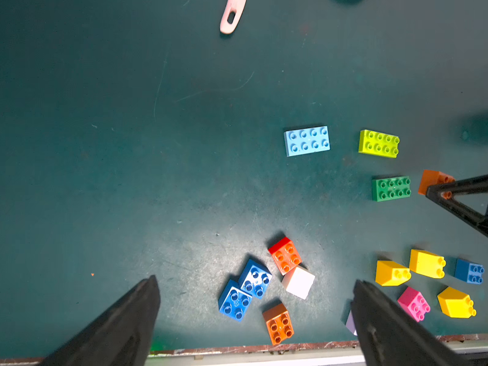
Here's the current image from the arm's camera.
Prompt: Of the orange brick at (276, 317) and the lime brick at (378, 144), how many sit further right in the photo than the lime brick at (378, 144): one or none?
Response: none

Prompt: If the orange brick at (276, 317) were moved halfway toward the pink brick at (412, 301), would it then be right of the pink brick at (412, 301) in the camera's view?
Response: no

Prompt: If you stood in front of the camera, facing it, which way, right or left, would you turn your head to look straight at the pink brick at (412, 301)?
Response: left

